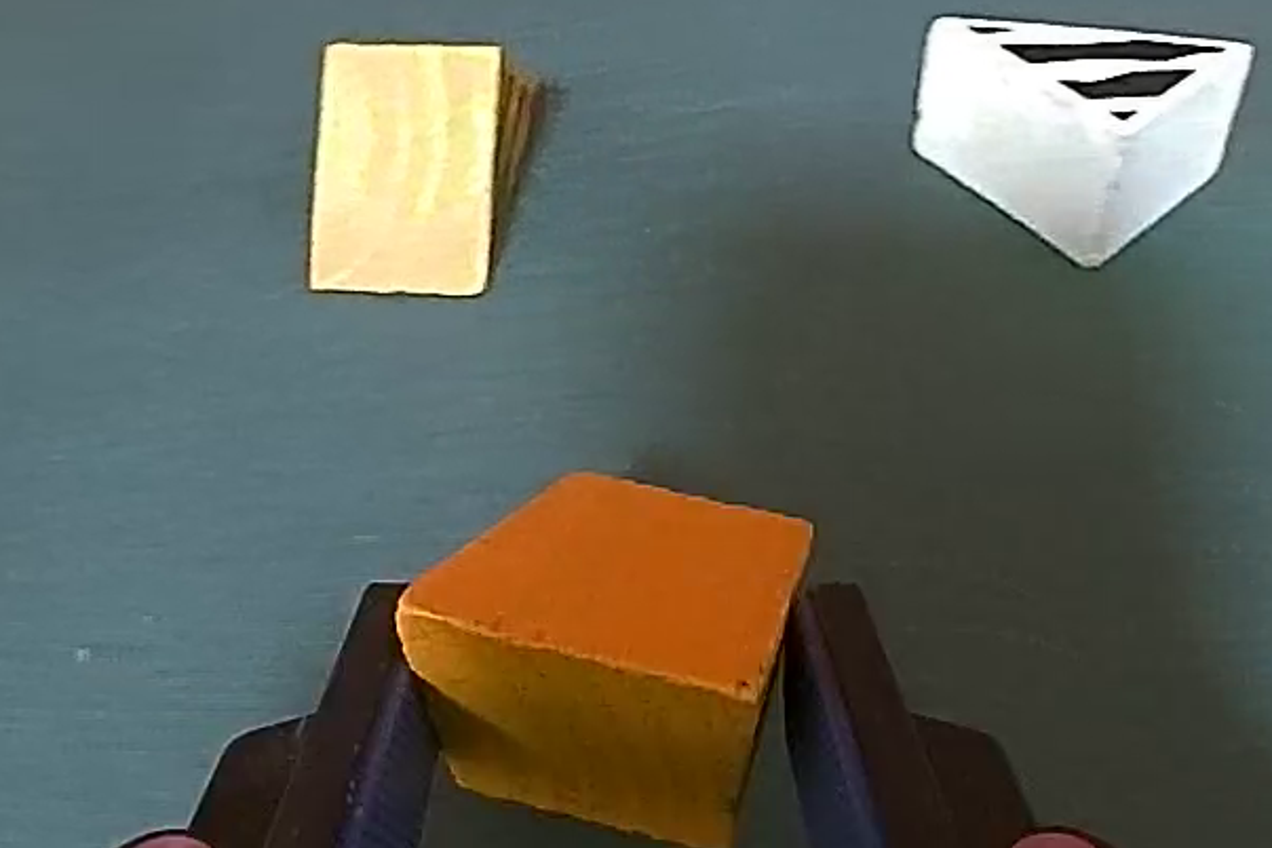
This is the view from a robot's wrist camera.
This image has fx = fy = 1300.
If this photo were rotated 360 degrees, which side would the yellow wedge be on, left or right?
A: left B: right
A

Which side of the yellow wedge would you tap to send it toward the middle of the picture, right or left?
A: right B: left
B

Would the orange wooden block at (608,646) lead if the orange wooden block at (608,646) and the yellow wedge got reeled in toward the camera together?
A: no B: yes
B

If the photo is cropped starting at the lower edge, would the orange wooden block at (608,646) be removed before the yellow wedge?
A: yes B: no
A

